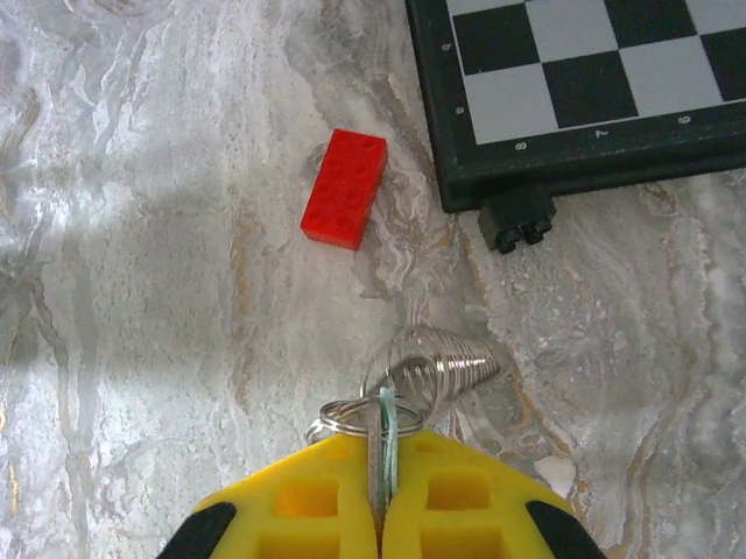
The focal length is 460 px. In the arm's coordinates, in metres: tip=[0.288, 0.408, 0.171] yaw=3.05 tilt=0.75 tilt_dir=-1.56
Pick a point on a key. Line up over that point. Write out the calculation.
Key: at (385, 430)
Going straight down, the gripper lands at: (405, 434)
Offset right in the image ≈ 0.003 m
Offset up in the image ≈ 0.005 m
Image right, in the arm's axes = (cos(yaw), sin(yaw)) = (cos(3.05), sin(3.05)) = (-0.996, 0.091)
Image up, in the arm's axes = (-sin(yaw), cos(yaw)) = (-0.091, -0.996)
Move = offset right · image right + offset up · image up = 0.003 · (-0.996, 0.091) + 0.005 · (-0.091, -0.996) = (-0.003, -0.005) m
New position = tip + move = (0.288, 0.408) + (-0.003, -0.005) = (0.285, 0.403) m
Length of the move = √((-0.003)² + (-0.005)²) = 0.006 m
Lined up already (within 0.02 m)? 0.006 < 0.02, so yes
